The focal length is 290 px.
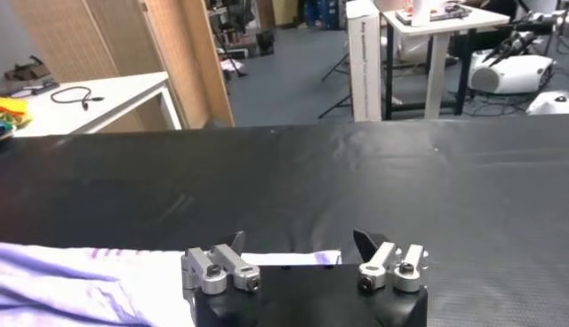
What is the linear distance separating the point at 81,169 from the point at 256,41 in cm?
513.1

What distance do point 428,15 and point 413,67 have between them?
7.366 ft

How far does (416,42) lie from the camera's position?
3.056 m

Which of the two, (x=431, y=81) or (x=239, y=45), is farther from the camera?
(x=239, y=45)

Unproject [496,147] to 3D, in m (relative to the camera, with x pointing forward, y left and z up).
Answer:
(0.413, -0.299, 0.029)

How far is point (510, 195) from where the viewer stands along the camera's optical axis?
334mm

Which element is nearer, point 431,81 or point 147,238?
point 147,238

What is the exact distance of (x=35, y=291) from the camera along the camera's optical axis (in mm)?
308

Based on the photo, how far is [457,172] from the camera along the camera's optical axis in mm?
382

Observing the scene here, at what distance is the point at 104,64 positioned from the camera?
2.145m

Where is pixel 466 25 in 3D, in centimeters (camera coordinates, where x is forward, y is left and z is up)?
(105.6, -65.6, 52.2)

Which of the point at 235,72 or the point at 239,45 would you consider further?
the point at 239,45

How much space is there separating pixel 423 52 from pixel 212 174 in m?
3.261

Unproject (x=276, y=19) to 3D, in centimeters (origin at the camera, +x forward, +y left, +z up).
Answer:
(718.5, 25.5, 368.2)

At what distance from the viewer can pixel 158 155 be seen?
565 millimetres

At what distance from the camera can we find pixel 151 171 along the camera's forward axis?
516 millimetres

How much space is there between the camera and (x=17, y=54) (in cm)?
322.5

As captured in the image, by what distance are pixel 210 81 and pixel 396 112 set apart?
4.938ft

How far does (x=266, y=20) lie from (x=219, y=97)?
549.9cm

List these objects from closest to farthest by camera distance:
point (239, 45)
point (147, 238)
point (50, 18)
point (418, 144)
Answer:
point (147, 238) < point (418, 144) < point (50, 18) < point (239, 45)

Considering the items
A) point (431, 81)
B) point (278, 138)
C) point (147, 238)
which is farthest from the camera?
point (431, 81)

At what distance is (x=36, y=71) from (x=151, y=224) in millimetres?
3522

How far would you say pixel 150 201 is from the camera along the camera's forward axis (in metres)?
0.443
